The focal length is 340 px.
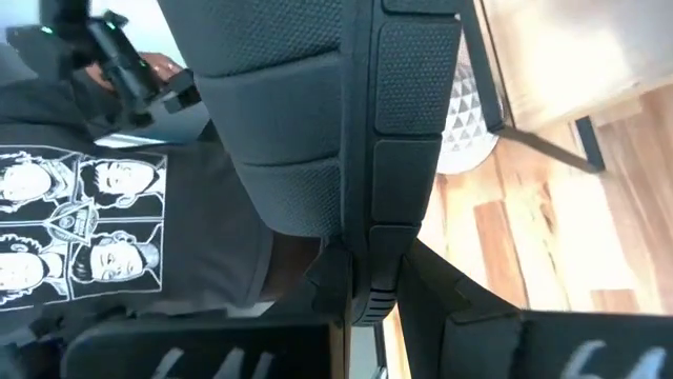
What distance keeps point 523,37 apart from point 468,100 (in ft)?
0.35

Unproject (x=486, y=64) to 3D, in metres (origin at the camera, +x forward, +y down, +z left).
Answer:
(0.217, -0.080, -0.092)

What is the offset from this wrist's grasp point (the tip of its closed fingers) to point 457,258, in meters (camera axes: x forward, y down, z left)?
(0.314, 0.066, -0.133)

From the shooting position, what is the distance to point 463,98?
0.34m

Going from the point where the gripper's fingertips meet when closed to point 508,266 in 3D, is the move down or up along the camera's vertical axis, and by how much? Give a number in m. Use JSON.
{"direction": "down", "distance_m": 0.065}

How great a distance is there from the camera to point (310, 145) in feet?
0.27

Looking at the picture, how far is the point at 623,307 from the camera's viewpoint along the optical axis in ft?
0.95

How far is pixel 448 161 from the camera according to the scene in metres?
0.41

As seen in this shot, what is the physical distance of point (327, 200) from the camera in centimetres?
9.0

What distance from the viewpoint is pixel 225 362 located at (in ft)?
0.12

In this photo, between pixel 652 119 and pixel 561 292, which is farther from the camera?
pixel 561 292

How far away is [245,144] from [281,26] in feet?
0.10

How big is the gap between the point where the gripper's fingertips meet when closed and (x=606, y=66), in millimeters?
185

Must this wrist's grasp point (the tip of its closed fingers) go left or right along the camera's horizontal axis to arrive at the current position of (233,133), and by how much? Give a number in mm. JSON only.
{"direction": "left", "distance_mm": 37}

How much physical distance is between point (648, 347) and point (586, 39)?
0.23 metres

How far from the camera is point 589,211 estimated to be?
31.8cm

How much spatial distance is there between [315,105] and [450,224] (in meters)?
0.40

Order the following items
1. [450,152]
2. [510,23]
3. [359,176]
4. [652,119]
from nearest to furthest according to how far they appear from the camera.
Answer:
[359,176] → [510,23] → [652,119] → [450,152]

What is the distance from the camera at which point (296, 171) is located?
0.09 meters

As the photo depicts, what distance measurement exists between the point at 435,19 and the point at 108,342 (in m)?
0.07

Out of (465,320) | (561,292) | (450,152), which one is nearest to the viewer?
(465,320)

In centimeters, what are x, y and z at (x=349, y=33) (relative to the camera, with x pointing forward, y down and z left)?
(6.7, -3.1, -0.1)

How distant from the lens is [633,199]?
0.29 metres

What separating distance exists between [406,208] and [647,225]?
1.014 ft

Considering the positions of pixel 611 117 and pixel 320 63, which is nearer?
pixel 320 63

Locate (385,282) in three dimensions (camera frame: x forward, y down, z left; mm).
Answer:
(101, 27, -13)

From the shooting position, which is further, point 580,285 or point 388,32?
point 580,285
